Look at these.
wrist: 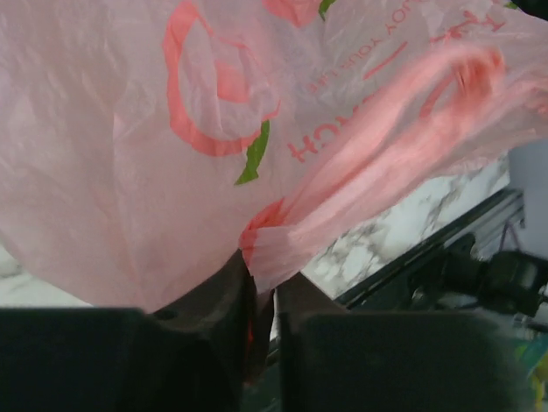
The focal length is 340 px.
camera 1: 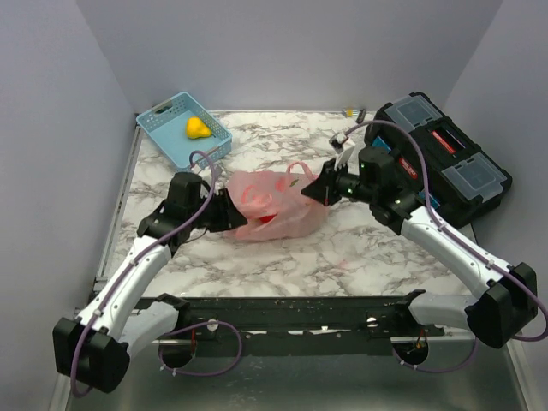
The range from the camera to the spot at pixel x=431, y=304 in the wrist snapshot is fifty-six centimetres.
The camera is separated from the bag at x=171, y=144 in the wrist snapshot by twenty-eight centimetres.
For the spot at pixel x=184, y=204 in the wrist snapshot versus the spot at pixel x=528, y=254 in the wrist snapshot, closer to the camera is the spot at pixel x=184, y=204 in the wrist snapshot.
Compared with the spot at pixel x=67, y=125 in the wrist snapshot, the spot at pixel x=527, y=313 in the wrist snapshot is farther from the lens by twenty centimetres.
